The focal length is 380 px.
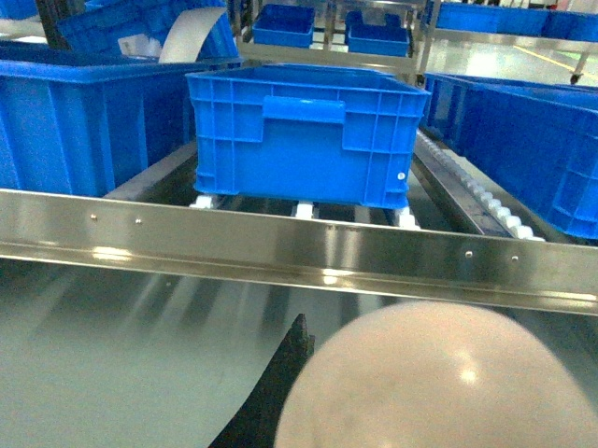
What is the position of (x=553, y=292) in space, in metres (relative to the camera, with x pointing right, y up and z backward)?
(0.326, -0.080, -0.500)

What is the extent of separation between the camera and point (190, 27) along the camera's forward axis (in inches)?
32.97

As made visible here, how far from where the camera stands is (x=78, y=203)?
466 millimetres

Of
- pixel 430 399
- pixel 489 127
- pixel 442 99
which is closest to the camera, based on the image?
pixel 430 399

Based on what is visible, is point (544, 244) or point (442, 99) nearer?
point (544, 244)

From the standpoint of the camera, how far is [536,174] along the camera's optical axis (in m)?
0.595

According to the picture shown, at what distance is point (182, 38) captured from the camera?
2.741 ft

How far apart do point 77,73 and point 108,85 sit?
0.055 metres

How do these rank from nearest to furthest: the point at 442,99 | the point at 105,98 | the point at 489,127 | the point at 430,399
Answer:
the point at 430,399 → the point at 105,98 → the point at 489,127 → the point at 442,99

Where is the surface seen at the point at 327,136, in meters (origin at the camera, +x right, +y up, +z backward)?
(0.024, 0.130, -0.507)

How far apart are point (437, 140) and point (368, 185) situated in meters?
0.646

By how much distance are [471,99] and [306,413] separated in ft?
3.073

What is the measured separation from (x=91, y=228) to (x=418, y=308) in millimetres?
510

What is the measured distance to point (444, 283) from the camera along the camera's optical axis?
50.3 centimetres

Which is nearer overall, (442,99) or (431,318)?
(431,318)

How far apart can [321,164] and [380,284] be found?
183 millimetres

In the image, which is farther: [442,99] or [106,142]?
[442,99]

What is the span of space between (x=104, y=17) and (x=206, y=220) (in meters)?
0.768

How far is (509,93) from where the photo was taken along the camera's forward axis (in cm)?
67.7

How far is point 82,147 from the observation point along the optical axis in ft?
1.488

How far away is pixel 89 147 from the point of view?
453mm

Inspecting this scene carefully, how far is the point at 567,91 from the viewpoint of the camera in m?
0.863

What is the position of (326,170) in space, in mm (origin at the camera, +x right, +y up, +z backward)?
(24, 88, -532)
